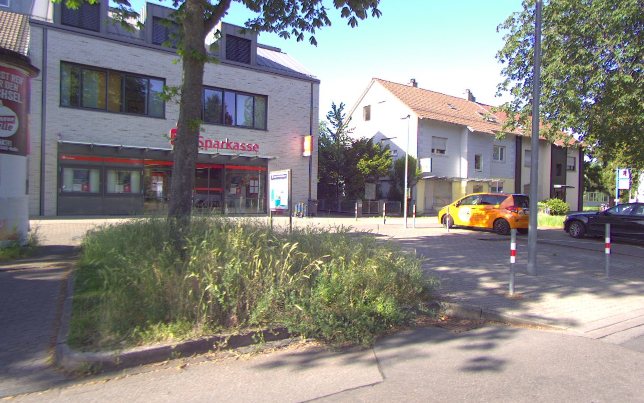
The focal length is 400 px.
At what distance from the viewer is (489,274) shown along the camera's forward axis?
7.54 m

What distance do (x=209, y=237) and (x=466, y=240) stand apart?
30.8ft

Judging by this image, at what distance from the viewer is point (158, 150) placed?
18075 mm

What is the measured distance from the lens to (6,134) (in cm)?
796

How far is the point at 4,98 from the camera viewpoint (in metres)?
7.88

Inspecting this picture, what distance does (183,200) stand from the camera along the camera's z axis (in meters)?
6.46

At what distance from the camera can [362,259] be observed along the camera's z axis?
5.46 metres

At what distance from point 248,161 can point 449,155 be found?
53.2ft

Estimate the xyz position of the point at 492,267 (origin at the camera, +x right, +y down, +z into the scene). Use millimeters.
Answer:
(3515, 1301, 8231)

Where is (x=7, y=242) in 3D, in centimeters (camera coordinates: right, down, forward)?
(-643, 81, 798)

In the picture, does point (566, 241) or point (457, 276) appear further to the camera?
point (566, 241)

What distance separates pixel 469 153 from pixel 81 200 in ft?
83.4

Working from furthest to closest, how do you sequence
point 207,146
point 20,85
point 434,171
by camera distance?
point 434,171
point 207,146
point 20,85

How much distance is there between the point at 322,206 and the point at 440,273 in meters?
21.0

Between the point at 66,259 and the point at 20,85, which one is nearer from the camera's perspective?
the point at 66,259

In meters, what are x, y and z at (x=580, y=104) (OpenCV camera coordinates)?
(11.04, -3.97, 17.04)

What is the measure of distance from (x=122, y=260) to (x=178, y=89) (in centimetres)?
296

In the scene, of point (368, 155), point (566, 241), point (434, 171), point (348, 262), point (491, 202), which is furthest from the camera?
point (434, 171)

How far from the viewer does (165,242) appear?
5646mm

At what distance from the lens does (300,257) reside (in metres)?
5.91

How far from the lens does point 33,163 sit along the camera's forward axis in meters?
15.5

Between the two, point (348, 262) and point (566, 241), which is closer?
point (348, 262)

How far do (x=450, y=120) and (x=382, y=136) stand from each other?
5.06 meters
